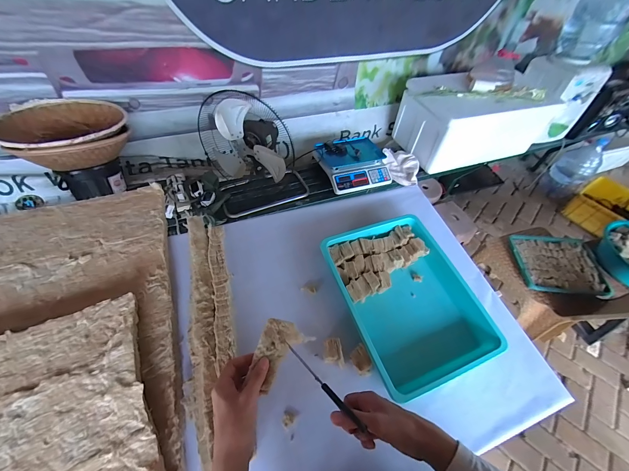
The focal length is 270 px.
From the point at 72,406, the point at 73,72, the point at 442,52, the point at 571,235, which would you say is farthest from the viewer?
the point at 571,235

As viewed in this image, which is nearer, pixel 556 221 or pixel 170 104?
pixel 170 104

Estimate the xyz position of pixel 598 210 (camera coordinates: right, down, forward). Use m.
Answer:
(1.725, -0.153, 1.657)

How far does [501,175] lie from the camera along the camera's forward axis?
2.032 meters

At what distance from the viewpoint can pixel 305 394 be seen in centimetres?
48.6

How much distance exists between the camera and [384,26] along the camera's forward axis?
4.489 ft

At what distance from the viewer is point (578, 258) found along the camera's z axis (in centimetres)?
112.2

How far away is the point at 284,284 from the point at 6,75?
1375 millimetres

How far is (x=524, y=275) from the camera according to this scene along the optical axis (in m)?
1.095

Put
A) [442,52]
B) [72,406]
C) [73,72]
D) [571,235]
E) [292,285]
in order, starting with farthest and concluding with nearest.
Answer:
[571,235] > [442,52] > [73,72] > [292,285] > [72,406]

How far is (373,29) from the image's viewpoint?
4.476 feet

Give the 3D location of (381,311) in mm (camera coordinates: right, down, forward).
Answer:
(147, 167, 602)

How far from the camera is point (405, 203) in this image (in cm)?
74.0

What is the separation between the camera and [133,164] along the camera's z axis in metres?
1.362

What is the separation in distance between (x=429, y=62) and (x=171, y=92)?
1412 mm

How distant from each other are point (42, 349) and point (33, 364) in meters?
0.023

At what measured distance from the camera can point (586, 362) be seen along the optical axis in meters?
1.311

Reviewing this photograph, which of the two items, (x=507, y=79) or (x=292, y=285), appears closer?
(x=292, y=285)

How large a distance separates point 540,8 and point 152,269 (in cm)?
235.4

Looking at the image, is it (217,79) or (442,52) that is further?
(442,52)

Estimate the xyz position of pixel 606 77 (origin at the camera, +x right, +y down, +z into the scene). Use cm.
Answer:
(144.8, -78.5, 135.2)

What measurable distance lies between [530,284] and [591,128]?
1.369 m

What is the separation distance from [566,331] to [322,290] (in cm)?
152.5
